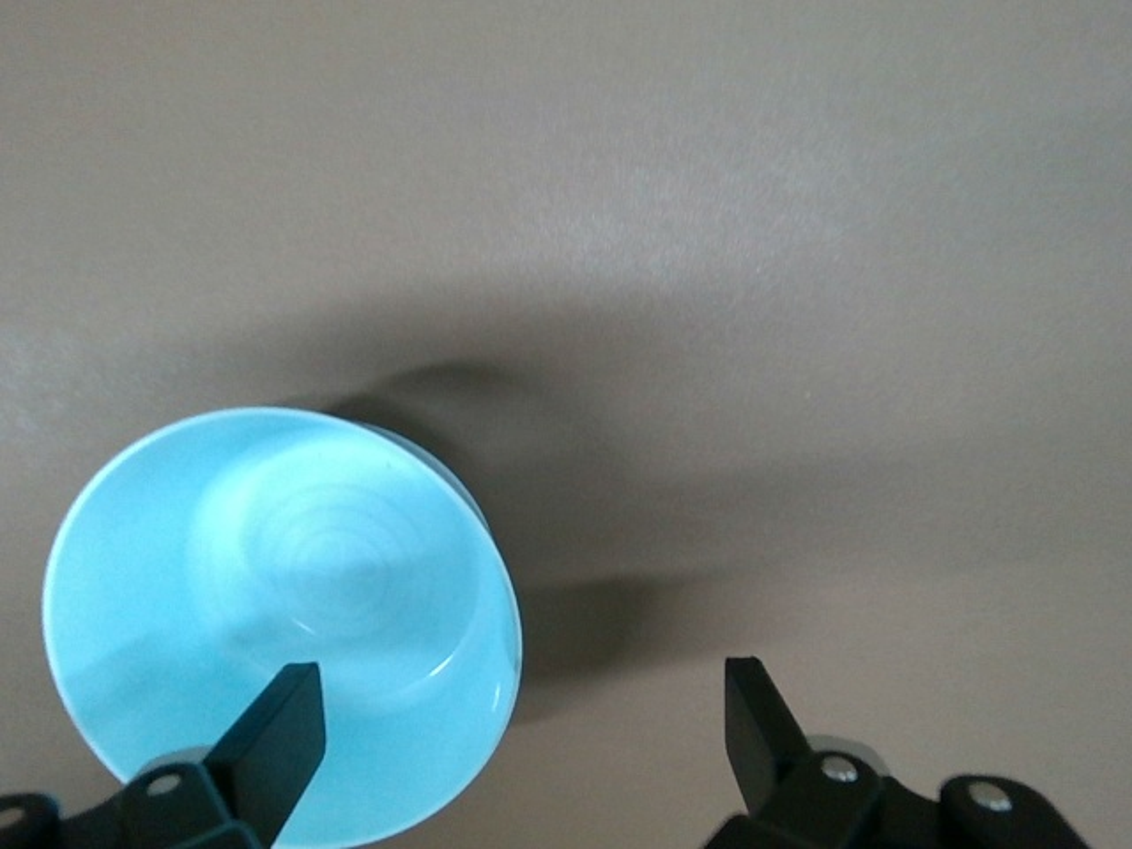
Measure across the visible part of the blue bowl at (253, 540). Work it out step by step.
Real size ≈ 12.3 cm
Opposite edges: (62, 524), (510, 713)
Apparent size = √((510 − 62)² + (713 − 524)²) = 486 px
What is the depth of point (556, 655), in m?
0.227
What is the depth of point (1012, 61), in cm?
19.4
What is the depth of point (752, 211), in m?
0.202
